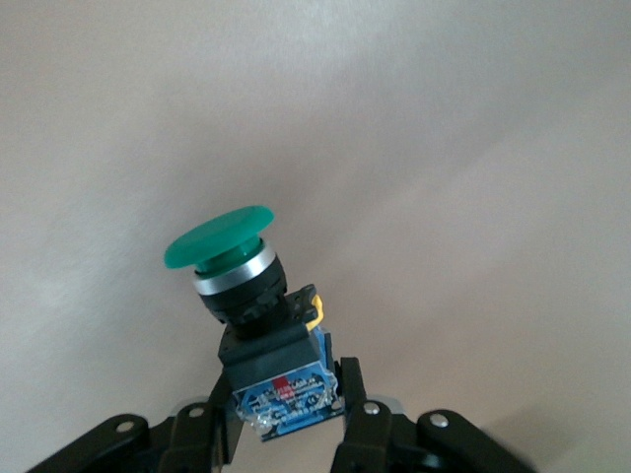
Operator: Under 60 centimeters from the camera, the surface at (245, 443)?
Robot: yes
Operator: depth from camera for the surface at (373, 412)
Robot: 11.3 centimeters
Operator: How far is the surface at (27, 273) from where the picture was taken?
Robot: 25.5 centimeters
